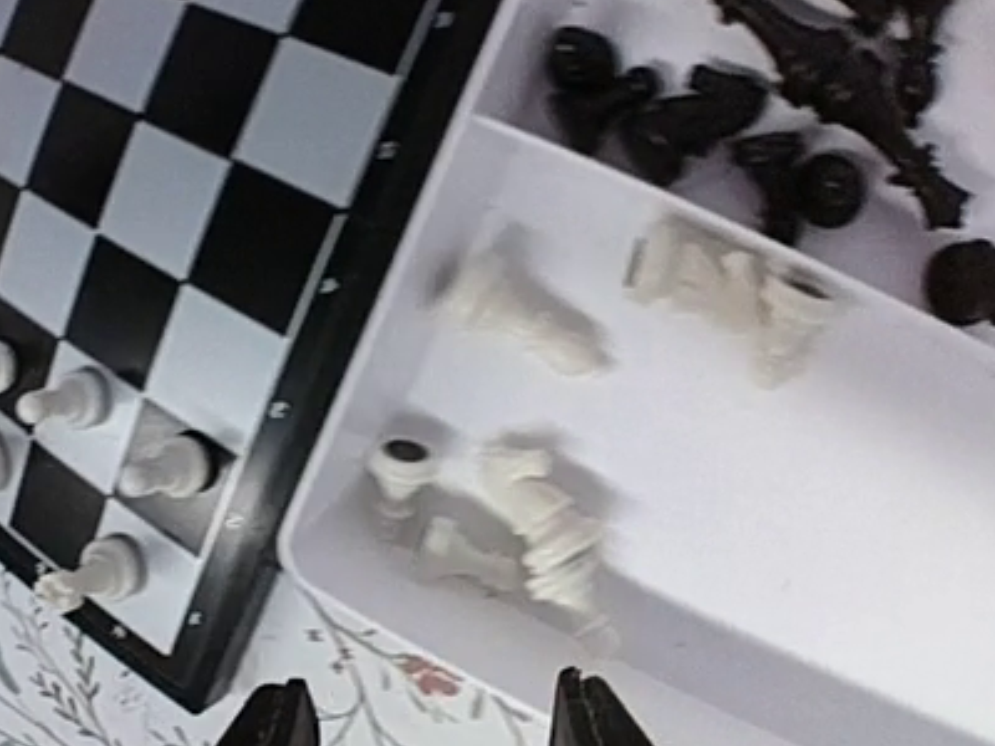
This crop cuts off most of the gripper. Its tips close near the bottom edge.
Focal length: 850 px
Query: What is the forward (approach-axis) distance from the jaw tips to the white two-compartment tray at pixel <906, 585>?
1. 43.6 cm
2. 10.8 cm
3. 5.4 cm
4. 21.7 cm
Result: 3.
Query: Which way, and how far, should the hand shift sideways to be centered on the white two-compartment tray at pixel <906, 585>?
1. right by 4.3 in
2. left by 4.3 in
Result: 1.
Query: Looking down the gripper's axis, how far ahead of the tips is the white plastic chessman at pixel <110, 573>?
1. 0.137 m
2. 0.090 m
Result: 2.
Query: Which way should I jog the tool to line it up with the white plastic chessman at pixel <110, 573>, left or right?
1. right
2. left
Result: 2.
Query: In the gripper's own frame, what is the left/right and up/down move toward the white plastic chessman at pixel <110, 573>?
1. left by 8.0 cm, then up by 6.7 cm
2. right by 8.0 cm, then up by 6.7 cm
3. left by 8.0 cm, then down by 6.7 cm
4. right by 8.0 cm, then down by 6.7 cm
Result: 3.
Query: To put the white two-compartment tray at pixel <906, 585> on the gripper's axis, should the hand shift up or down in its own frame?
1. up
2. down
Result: 2.
